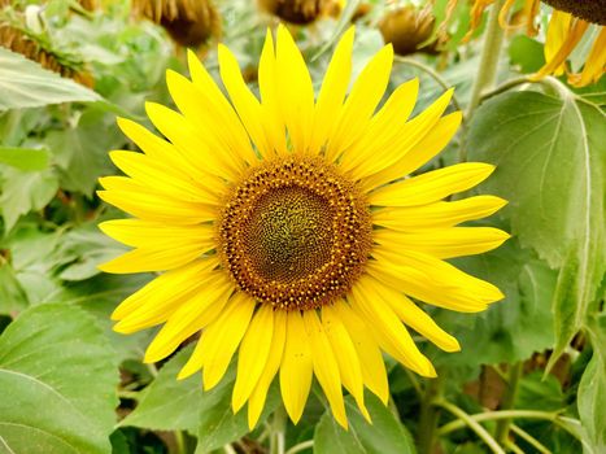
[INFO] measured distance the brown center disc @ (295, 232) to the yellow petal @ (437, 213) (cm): 8.0
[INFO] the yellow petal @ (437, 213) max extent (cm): 6.5
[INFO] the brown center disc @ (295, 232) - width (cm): 7.9
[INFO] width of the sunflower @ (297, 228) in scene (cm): 20.3
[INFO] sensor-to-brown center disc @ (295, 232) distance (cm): 56.7
